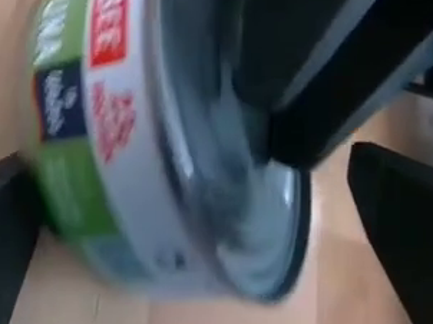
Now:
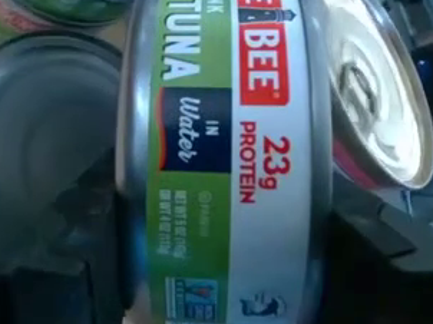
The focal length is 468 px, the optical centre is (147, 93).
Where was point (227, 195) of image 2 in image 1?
moved
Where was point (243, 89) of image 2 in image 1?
moved
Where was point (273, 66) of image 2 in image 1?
moved
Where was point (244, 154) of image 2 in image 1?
moved
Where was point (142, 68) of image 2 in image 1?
moved
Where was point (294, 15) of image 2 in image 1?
moved
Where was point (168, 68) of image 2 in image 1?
moved
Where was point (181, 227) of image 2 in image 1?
moved
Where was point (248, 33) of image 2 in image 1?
moved
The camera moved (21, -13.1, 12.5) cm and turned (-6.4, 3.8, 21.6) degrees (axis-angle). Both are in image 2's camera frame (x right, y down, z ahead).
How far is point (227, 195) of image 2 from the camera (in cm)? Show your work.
Same point in image 1: it moved, so can't triangulate
Depth ≈ 7.6 cm
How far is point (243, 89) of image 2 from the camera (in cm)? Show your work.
Same point in image 1: it moved, so can't triangulate
Depth ≈ 8.0 cm
